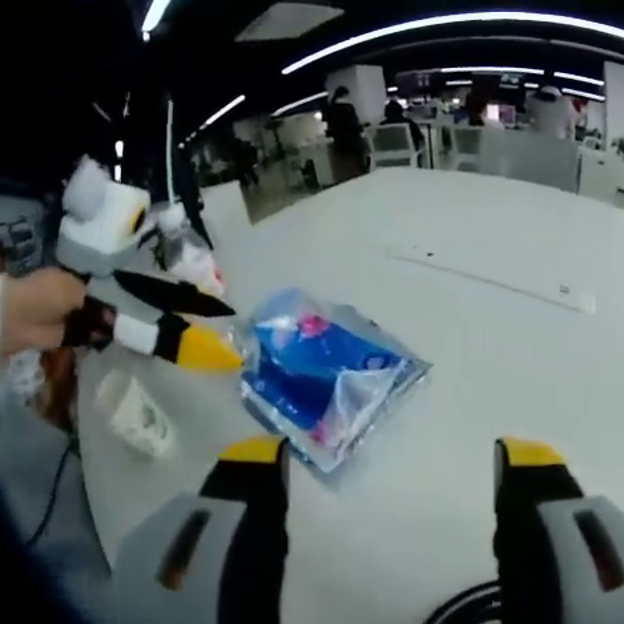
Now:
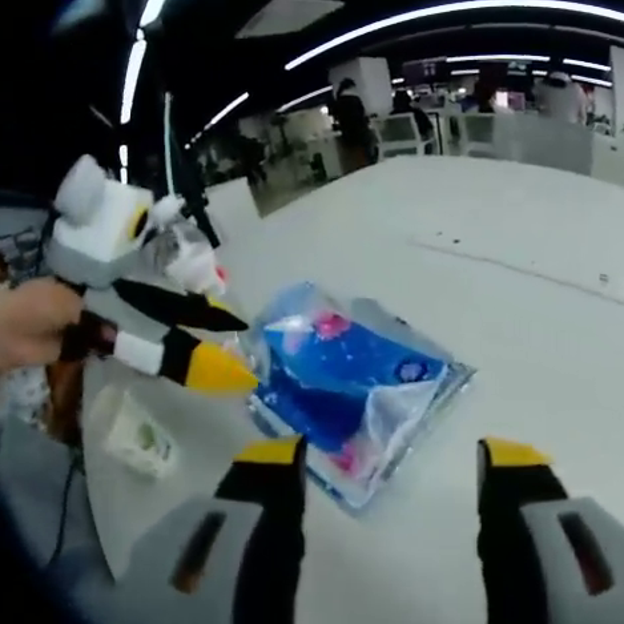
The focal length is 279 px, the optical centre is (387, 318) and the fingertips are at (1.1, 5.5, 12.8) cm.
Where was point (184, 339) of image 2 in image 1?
[176, 322]
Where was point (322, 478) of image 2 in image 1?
[300, 450]
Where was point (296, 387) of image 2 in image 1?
[282, 375]
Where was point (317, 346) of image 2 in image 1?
[301, 343]
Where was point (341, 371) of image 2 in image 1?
[319, 362]
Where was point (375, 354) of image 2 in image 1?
[348, 349]
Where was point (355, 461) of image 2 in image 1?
[326, 433]
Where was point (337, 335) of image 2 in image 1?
[318, 334]
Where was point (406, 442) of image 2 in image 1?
[370, 420]
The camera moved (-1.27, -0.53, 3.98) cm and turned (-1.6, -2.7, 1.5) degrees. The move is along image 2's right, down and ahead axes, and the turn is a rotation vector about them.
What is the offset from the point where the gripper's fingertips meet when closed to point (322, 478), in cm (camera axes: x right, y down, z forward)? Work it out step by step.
Same point in image 1: (300, 450)
Lens distortion: too large to triangulate
Depth by eye ≈ 15.8 cm
Right of the camera ≈ -4.3 cm
Down from the camera ≈ 10.5 cm
From the fingertips = (right, down, depth) − fingertips = (-4.3, 10.5, 15.8) − (1.1, 5.5, 12.8) = (-5.4, 5.0, 3.0) cm
Between the fingers? no
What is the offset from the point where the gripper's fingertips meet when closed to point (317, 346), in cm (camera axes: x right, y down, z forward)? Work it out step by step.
Same point in image 1: (301, 343)
Lens distortion: small
Without the rotation = (301, 343) rotated by (1.6, 2.7, -1.5) degrees = (316, 337)
Disparity in y = 337 − 346 = -9 px, too small to triangulate
Depth by eye ≈ 20.2 cm
Right of the camera ≈ -5.2 cm
Down from the camera ≈ 2.1 cm
From the fingertips = (right, down, depth) − fingertips = (-5.2, 2.1, 20.2) − (1.1, 5.5, 12.8) = (-6.3, -3.4, 7.4) cm
Between the fingers? no
